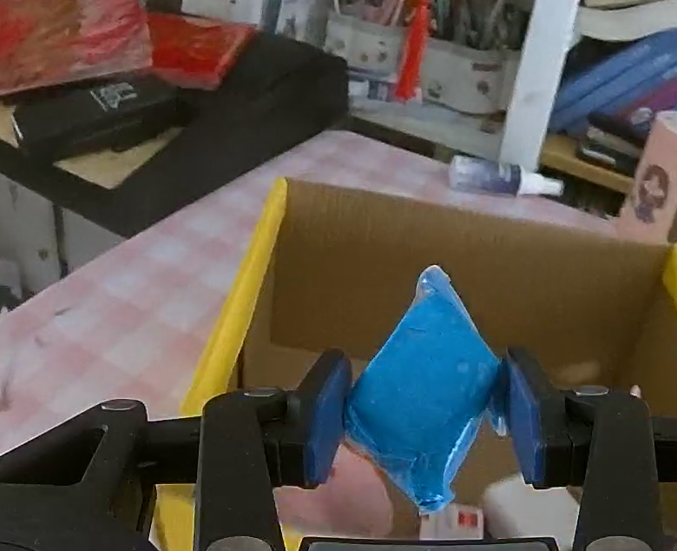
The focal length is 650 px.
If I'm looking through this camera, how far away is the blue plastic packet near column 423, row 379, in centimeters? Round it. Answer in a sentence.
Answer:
The blue plastic packet near column 423, row 379 is at a depth of 14cm.
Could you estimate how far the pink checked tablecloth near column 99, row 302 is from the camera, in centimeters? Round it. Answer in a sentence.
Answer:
Looking through the camera, the pink checked tablecloth near column 99, row 302 is about 42cm away.
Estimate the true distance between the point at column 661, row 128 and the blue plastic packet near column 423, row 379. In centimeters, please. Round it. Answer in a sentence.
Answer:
A string stretched from the point at column 661, row 128 to the blue plastic packet near column 423, row 379 would measure 37cm.
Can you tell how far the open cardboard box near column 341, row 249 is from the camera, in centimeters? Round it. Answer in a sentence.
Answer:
Looking through the camera, the open cardboard box near column 341, row 249 is about 37cm away.
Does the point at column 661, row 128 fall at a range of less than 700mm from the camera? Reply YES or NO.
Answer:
YES
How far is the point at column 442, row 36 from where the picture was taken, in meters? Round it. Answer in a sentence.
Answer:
The point at column 442, row 36 appears at a camera distance of 0.81m.
